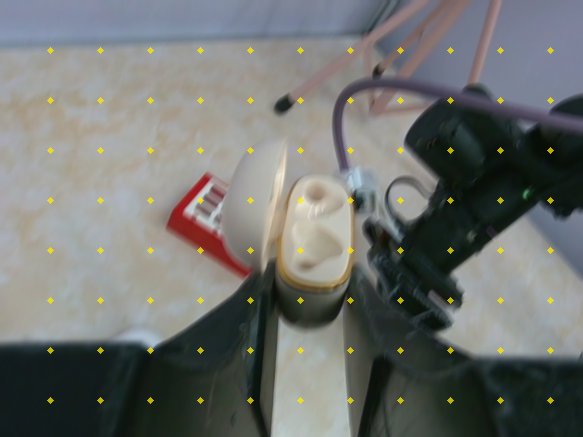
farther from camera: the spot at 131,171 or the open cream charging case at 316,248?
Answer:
The spot at 131,171 is further.
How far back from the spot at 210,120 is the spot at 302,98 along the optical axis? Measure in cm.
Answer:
Something like 11.6cm.
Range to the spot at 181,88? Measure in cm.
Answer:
It's roughly 54.1cm from the lens.
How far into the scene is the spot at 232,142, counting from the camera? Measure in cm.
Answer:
52.5cm from the camera.
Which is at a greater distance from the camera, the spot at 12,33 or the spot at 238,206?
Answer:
That would be the spot at 12,33.
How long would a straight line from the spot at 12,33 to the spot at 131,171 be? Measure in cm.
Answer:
roughly 21.9cm
